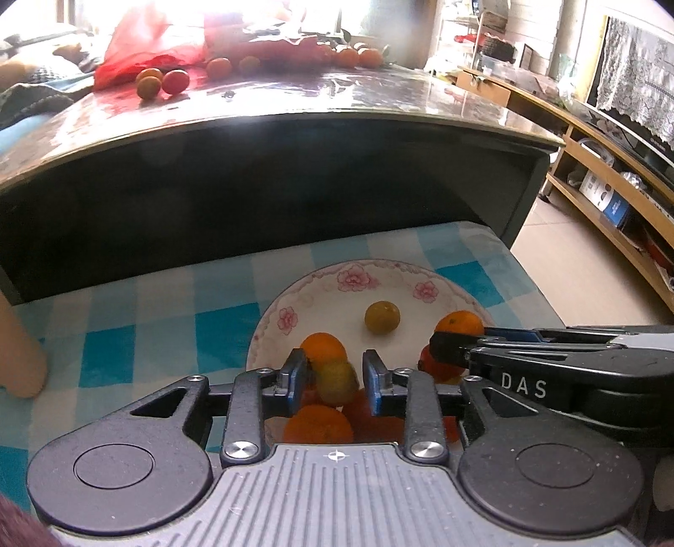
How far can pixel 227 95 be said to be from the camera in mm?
216

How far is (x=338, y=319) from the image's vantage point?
0.240m

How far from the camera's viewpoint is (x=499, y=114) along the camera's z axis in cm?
28.9

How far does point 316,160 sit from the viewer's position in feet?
0.754

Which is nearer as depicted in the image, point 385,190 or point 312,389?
point 312,389

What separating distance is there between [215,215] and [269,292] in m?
0.080

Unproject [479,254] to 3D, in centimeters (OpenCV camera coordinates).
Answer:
(15.6, -3.2, 31.7)

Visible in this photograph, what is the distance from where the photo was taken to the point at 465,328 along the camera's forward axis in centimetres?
17.7

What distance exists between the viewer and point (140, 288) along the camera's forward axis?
0.251 m

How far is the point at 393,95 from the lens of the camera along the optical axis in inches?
10.14

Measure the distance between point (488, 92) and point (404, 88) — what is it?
4.507ft

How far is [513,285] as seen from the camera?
29.3 centimetres

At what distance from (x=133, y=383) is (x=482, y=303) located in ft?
1.014

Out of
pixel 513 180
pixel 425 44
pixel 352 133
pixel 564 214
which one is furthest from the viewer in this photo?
pixel 425 44

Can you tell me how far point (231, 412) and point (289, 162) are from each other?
193 mm

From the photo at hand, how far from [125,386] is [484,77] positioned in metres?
1.796

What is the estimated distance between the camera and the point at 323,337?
0.201 meters

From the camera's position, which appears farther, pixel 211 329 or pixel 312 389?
pixel 211 329

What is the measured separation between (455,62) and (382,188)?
1.948 meters

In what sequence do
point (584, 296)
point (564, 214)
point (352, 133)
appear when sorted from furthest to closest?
point (564, 214)
point (584, 296)
point (352, 133)

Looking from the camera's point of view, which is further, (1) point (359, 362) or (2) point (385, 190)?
(2) point (385, 190)

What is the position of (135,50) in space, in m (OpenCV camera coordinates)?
(-0.377, -0.441, 0.376)

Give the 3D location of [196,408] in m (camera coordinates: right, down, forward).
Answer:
(-0.040, 0.036, 0.079)
